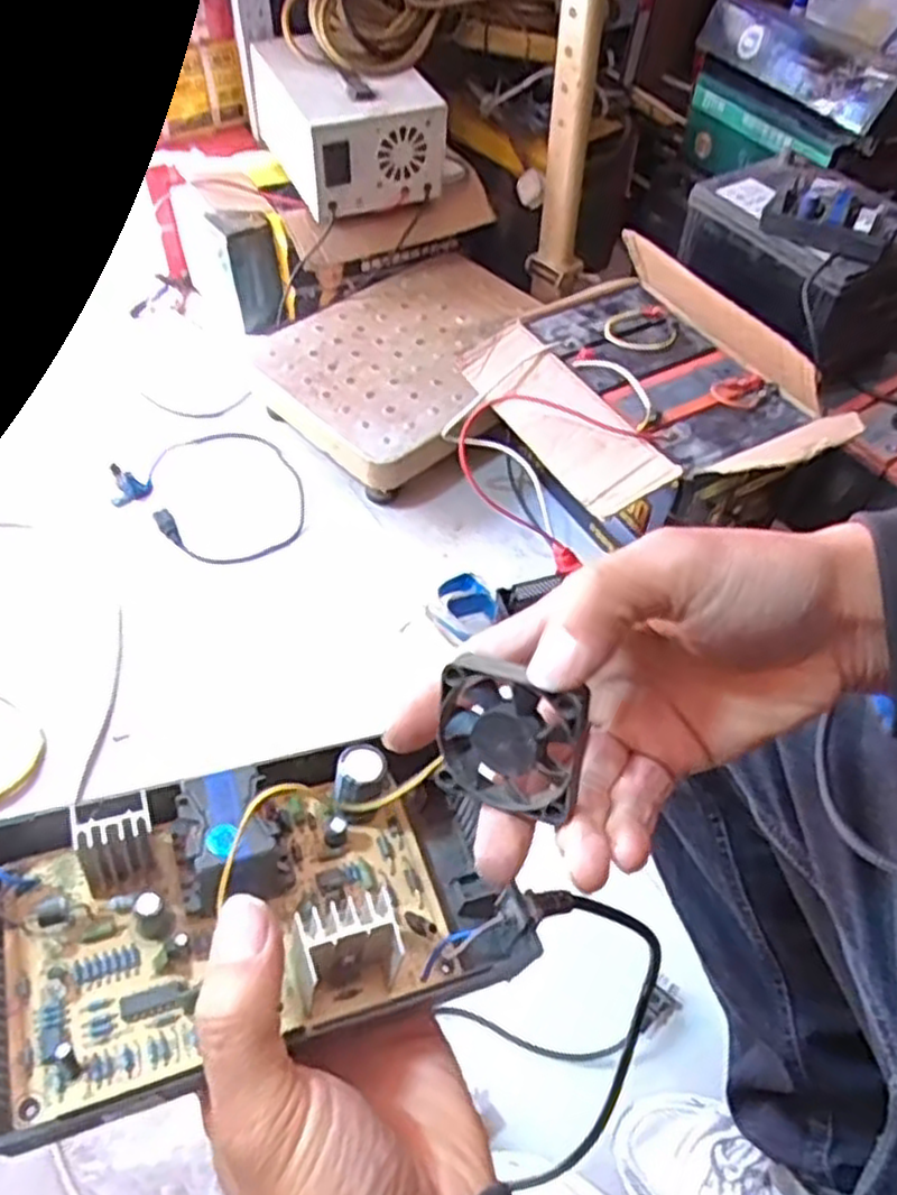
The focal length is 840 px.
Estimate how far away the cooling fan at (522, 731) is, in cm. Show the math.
Edge pixels: (512, 664), (513, 816)
True size ≈ 5.1 cm
Size in the image = √((513 - 512)² + (816 - 664)²) = 152 px
Distance = focal length × true size / size in the image = 840 × 5.1 / 152 = 28.2 cm
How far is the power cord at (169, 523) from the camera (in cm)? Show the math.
Edge pixels: (112, 500), (305, 500)
True size ≈ 25.7 cm
Size in the image = 305 - 112 = 193 px
Distance = focal length × true size / size in the image = 840 × 25.7 / 193 = 111.9 cm
